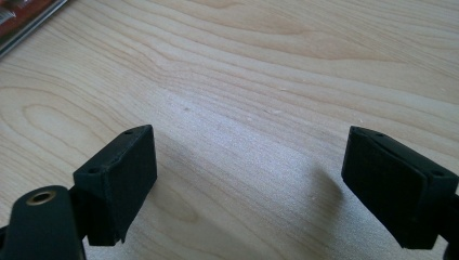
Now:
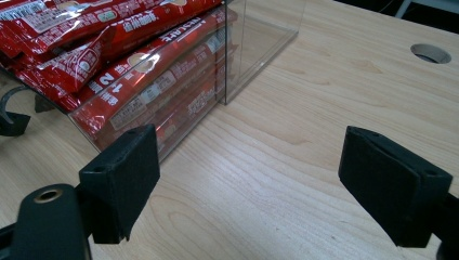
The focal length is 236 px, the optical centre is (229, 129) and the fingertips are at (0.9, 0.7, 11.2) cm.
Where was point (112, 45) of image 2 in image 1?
out of view
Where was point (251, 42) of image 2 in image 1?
out of view
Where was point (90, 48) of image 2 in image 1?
out of view
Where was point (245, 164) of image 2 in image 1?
[146, 36]
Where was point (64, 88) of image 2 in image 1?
out of view
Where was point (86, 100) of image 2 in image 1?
out of view
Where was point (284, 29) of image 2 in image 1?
out of view
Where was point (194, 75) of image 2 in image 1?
out of view
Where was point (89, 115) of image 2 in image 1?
out of view
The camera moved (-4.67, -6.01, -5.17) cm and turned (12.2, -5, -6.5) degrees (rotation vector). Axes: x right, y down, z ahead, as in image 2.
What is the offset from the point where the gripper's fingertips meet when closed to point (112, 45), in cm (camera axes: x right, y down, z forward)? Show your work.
Same point in image 1: out of view, so can't triangulate
Depth ≈ 14.0 cm
Right of the camera = (x − centre x) × depth ÷ focal length = (112 − 229) × 14.0 ÷ 236 = -6.9 cm
Down from the camera = (y − centre y) × depth ÷ focal length = (45 − 129) × 14.0 ÷ 236 = -5.0 cm
From the fingertips = (right, down, depth) − fingertips = (-6.9, -5.0, 14.0) − (0.9, 0.7, 11.2) = (-7.8, -5.7, 2.8) cm
Would the fingertips close on that exact spot? no
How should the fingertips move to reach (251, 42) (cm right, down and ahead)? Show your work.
Same point in image 1: out of view, so can't triangulate
Depth ≈ 23.8 cm
Right of the camera = (x − centre x) × depth ÷ focal length = (251 − 229) × 23.8 ÷ 236 = 2.2 cm
Down from the camera = (y − centre y) × depth ÷ focal length = (42 − 129) × 23.8 ÷ 236 = -8.8 cm
From the fingertips = (right, down, depth) − fingertips = (2.2, -8.8, 23.8) − (0.9, 0.7, 11.2) = (1.3, -9.5, 12.6) cm
Would the fingertips close on that exact spot? no
